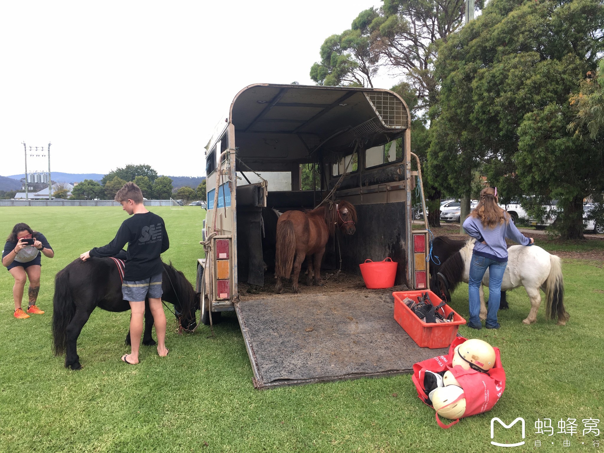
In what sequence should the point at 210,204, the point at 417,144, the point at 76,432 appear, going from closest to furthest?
the point at 76,432, the point at 210,204, the point at 417,144

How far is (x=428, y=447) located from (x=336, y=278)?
3832 mm

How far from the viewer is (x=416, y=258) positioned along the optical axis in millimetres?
4875

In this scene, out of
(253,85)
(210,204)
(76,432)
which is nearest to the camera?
(76,432)

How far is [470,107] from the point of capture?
12000 mm

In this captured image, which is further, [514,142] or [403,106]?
[514,142]

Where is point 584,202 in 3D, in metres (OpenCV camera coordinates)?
(9.35, -0.79, 12.87)

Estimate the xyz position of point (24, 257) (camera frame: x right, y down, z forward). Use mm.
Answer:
(-3698, 407, 5176)

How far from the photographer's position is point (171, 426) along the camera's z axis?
8.80 ft

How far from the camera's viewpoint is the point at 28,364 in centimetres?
379

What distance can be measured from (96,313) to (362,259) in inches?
160

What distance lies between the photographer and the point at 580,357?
3.81 metres

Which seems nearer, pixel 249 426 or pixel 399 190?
pixel 249 426

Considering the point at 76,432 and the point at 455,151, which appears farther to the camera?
the point at 455,151

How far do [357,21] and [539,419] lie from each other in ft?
66.0

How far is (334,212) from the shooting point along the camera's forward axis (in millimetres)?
5867

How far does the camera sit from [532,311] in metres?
4.82

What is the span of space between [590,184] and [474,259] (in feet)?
29.2

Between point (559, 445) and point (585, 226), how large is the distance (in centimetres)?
1346

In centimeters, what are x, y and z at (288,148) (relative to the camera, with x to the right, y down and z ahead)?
(-27, -155, 775)

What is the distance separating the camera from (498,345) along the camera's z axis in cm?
417

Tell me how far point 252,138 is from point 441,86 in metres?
8.51

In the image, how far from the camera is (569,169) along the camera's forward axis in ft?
33.4
